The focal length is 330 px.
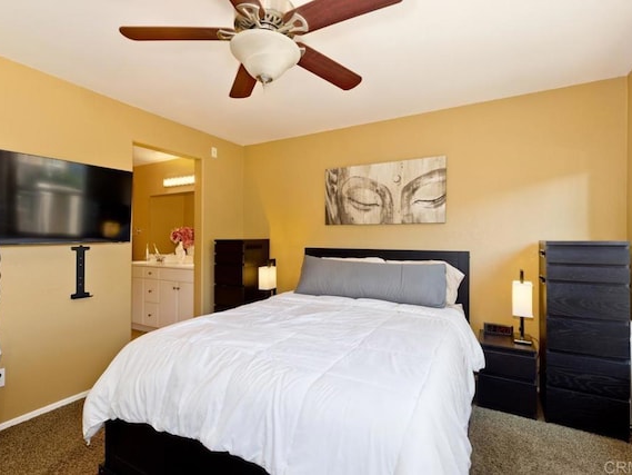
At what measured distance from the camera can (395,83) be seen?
2.61m

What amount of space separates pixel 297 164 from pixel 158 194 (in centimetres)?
254

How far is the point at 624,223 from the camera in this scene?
2.50m

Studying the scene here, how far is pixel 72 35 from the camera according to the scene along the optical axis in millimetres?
1949

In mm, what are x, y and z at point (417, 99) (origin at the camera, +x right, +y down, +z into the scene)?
(882, -1208, 2905)

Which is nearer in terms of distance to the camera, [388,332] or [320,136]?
[388,332]

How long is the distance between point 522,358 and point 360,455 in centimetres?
186

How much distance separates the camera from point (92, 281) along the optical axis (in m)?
2.70

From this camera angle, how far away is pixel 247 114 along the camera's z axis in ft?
10.5

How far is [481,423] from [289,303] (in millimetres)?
1575

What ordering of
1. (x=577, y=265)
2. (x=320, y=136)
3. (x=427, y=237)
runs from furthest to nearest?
(x=320, y=136), (x=427, y=237), (x=577, y=265)

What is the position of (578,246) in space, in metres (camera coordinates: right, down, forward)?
(1.74, 0.06, 2.23)

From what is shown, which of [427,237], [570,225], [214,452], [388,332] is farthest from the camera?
[427,237]

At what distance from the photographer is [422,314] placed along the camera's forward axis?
2326 mm

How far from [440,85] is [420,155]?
719 mm

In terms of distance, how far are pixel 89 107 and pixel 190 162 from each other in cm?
202

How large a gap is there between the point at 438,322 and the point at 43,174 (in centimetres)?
293

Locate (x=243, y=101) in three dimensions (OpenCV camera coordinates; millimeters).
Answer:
(-650, -1212, 2917)

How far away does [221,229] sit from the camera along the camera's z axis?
3.93 metres

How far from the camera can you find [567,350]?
225 centimetres

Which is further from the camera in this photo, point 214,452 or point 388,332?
point 388,332

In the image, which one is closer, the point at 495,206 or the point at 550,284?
the point at 550,284

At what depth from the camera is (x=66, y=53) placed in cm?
214
